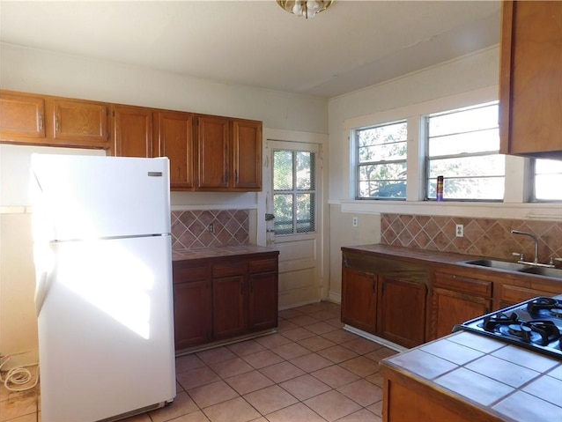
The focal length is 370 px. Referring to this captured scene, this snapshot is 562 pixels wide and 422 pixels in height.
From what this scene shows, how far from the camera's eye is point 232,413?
2.41 meters

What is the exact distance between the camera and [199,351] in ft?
11.1

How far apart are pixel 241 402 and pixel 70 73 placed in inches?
118

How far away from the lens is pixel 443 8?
2424mm

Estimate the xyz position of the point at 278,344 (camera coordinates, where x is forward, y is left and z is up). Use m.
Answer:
(3.52, 0.02, -1.26)

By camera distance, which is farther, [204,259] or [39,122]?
[204,259]

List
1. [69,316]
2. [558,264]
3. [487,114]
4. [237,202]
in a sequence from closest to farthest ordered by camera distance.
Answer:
[69,316] → [558,264] → [487,114] → [237,202]

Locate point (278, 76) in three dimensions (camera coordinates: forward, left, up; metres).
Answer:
(3.83, 0.02, 1.38)

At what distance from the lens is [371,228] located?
4.24 meters

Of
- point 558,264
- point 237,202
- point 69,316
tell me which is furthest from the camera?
point 237,202

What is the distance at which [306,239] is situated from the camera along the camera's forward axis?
469cm

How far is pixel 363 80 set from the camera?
13.1 feet

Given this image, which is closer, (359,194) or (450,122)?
(450,122)

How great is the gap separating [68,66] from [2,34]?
0.49 meters

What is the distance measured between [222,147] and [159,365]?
6.65ft

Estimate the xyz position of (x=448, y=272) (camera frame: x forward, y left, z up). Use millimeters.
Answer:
(2857, -1281, -471)

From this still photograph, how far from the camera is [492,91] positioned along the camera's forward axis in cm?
309

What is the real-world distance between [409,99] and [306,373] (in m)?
2.78

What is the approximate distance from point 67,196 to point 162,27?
1.37 m

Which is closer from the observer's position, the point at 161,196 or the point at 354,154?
the point at 161,196

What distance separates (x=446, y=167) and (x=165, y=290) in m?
2.76

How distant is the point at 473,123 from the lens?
11.0 ft

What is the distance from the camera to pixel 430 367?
43.2 inches
